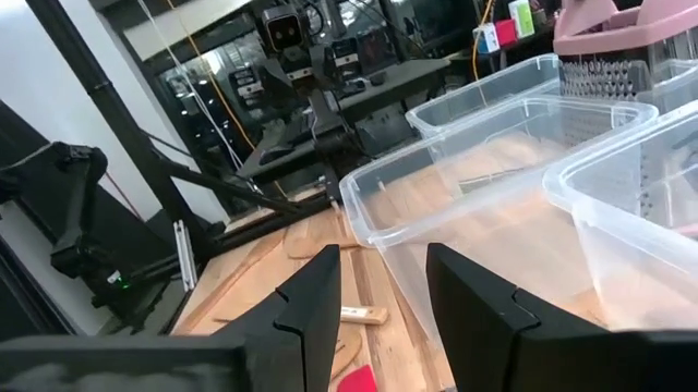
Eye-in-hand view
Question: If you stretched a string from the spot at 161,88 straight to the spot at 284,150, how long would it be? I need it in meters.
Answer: ~2.97 m

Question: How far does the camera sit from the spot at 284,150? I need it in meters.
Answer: ~1.24 m

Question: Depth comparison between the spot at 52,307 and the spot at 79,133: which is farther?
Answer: The spot at 79,133

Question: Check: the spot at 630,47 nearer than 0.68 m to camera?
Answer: Yes

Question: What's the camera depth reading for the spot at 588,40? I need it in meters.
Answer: ~0.32 m

